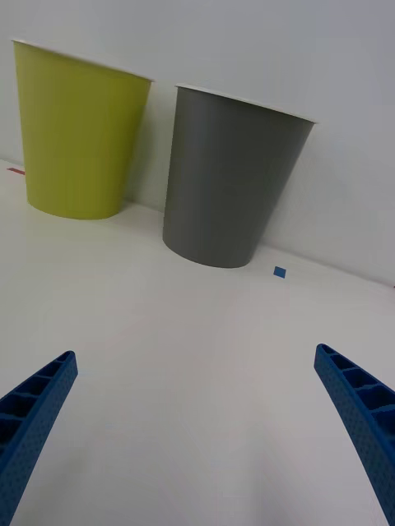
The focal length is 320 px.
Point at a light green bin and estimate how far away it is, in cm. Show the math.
Location: (78, 134)
Endpoints: (45, 211), (83, 60)
Size in the image = √((83 − 45)² + (211 − 60)²) = 156 px
Real size ≈ 23.1 cm
Distance = focal length × real size / size in the image = 320 × 23.1 / 156 = 47.4 cm
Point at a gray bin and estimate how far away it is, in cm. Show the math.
Location: (225, 174)
Endpoints: (202, 263), (246, 102)
Size in the image = √((246 − 202)² + (263 − 102)²) = 167 px
Real size ≈ 22.7 cm
Distance = focal length × real size / size in the image = 320 × 22.7 / 167 = 43.5 cm
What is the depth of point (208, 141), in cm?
40.9
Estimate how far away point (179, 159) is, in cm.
44.9
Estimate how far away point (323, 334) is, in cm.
40.0
